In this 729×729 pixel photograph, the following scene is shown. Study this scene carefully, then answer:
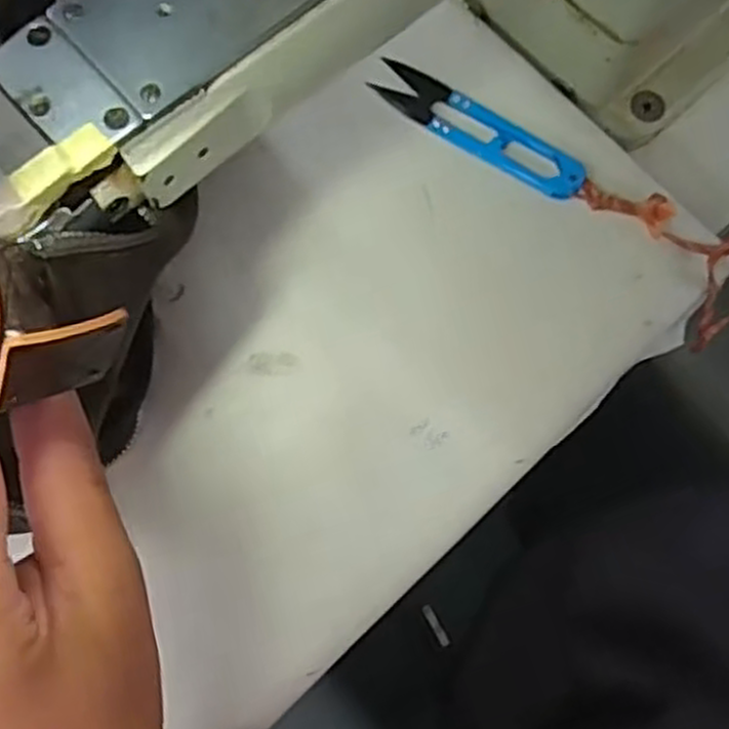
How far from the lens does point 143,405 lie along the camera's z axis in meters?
0.330

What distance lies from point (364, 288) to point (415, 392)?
0.161 feet

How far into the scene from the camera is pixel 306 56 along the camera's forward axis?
0.766 ft

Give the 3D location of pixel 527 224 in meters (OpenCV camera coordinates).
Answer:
(0.068, -0.059, 0.346)

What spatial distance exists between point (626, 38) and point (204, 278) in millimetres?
195

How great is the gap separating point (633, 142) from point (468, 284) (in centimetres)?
10.8

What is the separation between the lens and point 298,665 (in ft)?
1.025

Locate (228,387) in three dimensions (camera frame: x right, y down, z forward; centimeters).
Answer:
(-5.6, 0.9, 33.6)

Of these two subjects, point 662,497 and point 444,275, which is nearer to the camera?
point 444,275

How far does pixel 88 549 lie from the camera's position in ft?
0.664

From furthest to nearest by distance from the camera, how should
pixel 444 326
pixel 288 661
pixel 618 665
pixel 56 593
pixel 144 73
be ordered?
pixel 618 665 > pixel 444 326 > pixel 288 661 > pixel 144 73 > pixel 56 593

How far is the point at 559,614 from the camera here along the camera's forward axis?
490mm

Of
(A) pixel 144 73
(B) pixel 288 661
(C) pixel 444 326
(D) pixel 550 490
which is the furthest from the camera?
(D) pixel 550 490

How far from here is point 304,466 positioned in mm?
329

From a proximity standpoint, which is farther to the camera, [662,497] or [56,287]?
[662,497]

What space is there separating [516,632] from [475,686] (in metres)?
0.041

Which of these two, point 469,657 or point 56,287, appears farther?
point 469,657

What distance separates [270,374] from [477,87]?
6.18 inches

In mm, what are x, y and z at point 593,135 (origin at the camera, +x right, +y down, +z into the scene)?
(100, -100, 359)

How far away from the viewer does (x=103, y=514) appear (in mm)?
210

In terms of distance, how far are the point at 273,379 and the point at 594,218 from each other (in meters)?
0.148

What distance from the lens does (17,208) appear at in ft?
0.675

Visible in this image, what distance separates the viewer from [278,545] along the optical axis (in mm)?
322
